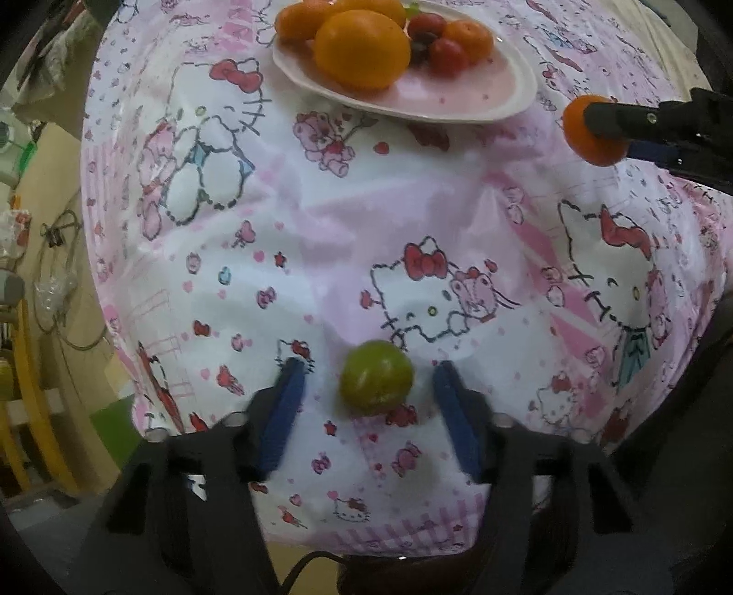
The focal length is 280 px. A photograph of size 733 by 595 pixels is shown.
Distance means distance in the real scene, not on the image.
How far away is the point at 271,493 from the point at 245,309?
0.306 ft

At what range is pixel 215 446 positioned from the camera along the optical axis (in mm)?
62

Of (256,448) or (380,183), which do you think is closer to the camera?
(256,448)

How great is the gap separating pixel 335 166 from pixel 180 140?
98 millimetres

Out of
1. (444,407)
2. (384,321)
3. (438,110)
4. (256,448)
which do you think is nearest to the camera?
(256,448)

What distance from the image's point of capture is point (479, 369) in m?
0.13

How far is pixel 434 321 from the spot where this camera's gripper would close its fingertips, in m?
0.04

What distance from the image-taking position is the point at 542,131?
0.16 m

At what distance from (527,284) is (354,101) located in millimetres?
137

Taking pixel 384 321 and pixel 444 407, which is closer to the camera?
pixel 444 407

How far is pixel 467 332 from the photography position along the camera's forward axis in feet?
0.43

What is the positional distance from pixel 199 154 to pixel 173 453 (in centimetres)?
14.2

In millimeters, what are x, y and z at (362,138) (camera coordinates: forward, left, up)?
(148, 3, 91)

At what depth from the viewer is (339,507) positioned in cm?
11.0

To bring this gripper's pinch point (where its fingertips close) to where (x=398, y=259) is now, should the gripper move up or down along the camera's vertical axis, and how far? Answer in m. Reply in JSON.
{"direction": "up", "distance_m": 0.052}

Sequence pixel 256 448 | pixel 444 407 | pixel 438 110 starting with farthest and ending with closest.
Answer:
pixel 438 110, pixel 444 407, pixel 256 448

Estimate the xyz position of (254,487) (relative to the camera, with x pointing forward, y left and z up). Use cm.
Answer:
(10.8, 5.7, -9.7)

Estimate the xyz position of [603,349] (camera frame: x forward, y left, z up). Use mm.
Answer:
(119, -137, -32)

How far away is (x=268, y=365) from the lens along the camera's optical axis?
0.390ft

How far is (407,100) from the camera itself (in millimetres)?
156

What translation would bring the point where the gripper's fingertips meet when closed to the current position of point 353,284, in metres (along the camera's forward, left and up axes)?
(0.005, 0.007, 0.039)

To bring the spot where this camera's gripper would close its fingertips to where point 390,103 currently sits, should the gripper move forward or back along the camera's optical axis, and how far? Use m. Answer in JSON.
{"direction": "forward", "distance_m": 0.020}

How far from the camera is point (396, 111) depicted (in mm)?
123

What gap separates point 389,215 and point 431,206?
2.5 cm

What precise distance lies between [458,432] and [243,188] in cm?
14.2

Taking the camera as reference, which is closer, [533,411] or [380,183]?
[533,411]

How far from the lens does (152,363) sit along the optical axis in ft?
0.39
